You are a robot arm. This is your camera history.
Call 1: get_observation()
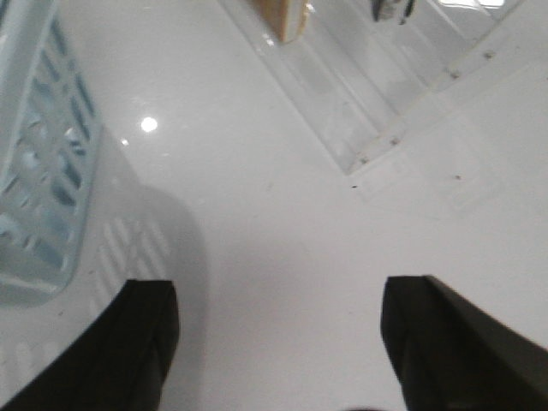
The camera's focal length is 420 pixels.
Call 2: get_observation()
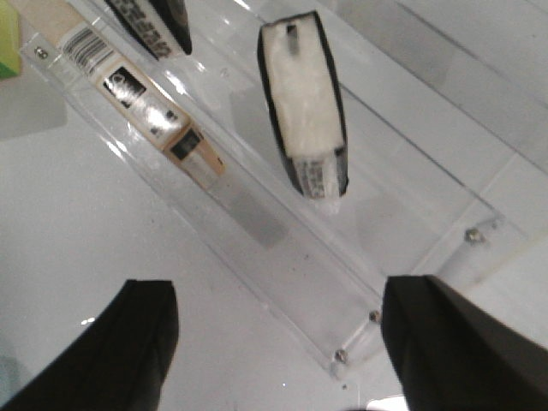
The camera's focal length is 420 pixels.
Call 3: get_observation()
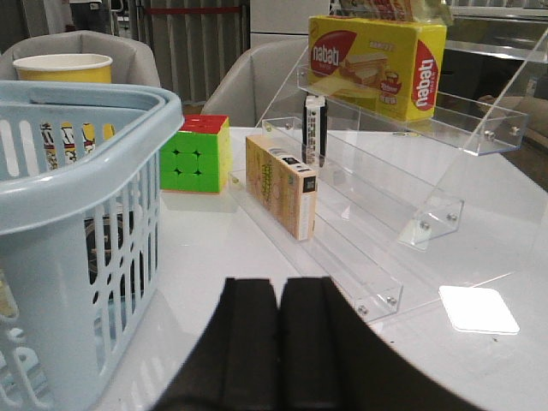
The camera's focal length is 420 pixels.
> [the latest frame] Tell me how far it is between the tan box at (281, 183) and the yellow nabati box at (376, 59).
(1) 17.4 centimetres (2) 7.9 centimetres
(1)
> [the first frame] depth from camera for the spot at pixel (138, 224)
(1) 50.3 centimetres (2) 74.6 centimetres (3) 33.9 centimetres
(3)
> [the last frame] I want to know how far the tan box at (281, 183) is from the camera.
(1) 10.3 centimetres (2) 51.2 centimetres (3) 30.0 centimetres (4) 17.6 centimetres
(2)
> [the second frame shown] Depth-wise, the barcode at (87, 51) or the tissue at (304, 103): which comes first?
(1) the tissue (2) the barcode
(1)
